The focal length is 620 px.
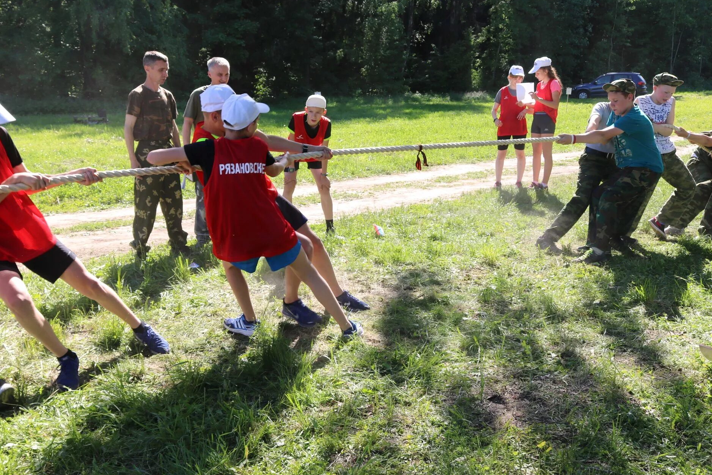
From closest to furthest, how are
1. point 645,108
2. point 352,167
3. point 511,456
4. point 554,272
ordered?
point 511,456
point 554,272
point 645,108
point 352,167

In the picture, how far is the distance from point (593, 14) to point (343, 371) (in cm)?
5081

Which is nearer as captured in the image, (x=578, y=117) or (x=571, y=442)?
(x=571, y=442)

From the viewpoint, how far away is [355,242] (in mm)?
7517

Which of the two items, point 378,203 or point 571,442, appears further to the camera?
point 378,203

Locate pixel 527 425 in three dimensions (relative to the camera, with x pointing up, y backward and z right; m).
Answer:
(-1.17, -3.91, 1.07)

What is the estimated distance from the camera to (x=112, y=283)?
6.13m

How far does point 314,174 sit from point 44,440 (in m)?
5.08

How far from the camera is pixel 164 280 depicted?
626 cm

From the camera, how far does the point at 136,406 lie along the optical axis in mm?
3852

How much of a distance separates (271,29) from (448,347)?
3103 cm

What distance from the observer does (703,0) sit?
52027 millimetres

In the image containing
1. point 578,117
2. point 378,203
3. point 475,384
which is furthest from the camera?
point 578,117

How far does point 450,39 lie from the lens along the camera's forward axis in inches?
1676

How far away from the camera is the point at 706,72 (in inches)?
2085

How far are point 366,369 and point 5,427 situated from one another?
238cm

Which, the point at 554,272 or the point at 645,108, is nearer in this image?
the point at 554,272

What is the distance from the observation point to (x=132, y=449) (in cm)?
353

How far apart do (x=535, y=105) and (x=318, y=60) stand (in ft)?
83.9

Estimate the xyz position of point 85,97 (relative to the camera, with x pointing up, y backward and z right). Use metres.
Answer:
(6.54, -28.56, -12.63)

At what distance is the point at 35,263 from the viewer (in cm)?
407

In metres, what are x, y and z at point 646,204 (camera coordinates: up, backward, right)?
(0.36, -7.11, 3.22)

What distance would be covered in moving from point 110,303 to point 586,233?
241 inches
